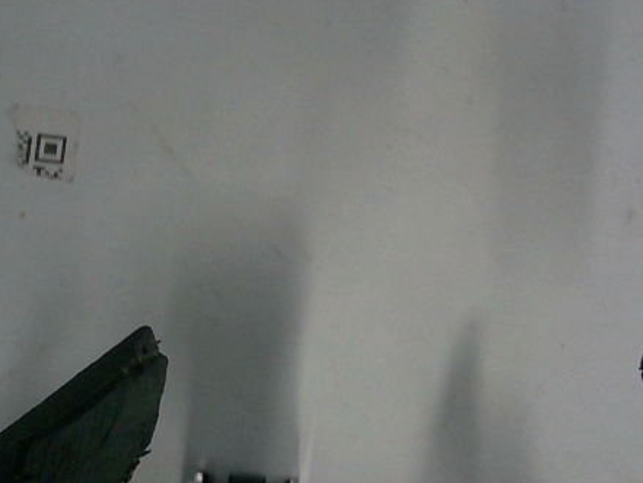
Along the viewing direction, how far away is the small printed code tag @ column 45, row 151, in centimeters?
16.4 centimeters
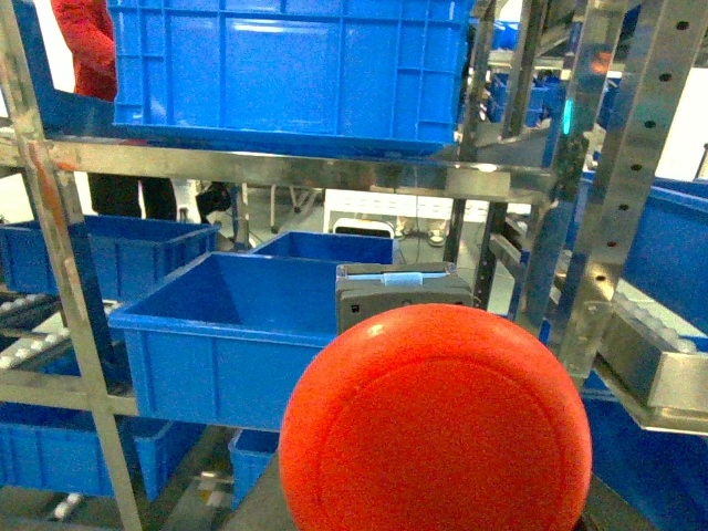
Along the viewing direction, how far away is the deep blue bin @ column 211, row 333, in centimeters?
61.2 centimeters
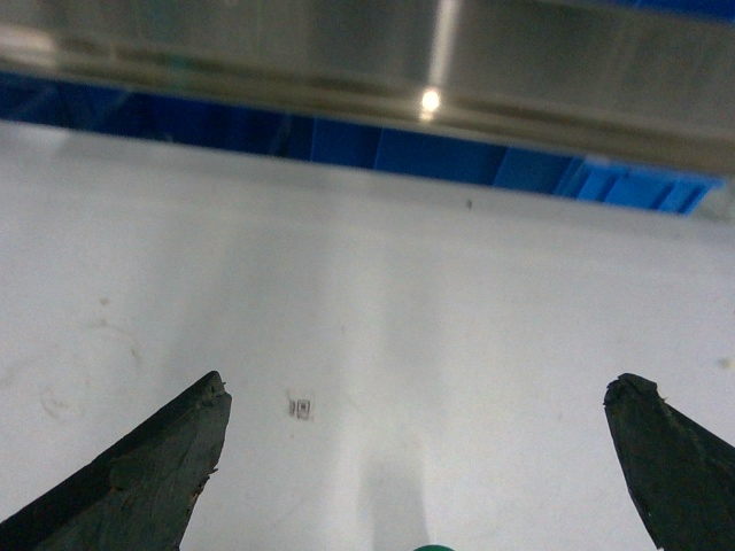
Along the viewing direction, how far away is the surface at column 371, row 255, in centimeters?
40.8 centimeters
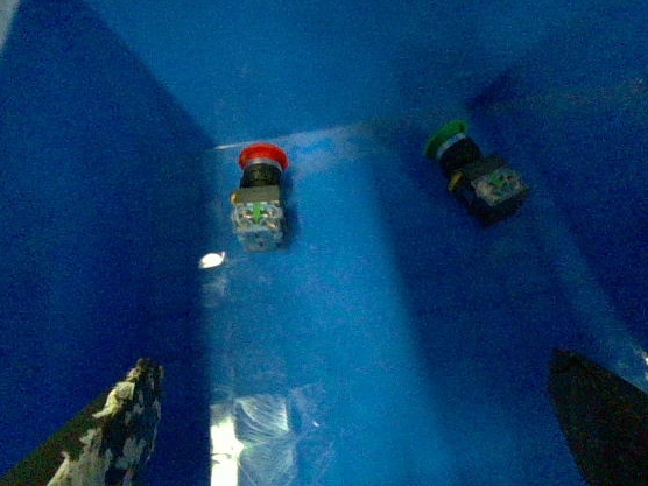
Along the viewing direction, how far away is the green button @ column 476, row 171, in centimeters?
33.9 centimeters
